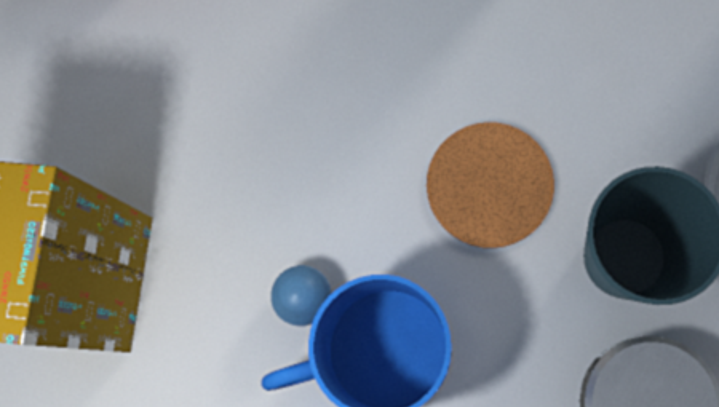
Input: Estimate, in the real 3D scene, the distance from the cup located at <655, 237> to the ball located at <299, 294>. Say it as you would aloud.
Output: Twenty-four centimetres
Input: I'm checking: the point at <103, 206> further than 30 centimetres from the camera? Return a boolean.
Output: True
Input: Based on this photo, what's the distance between the point at <480, 112> and the mug located at <374, 348>? Say it as you would aloud.
Output: Eighteen centimetres
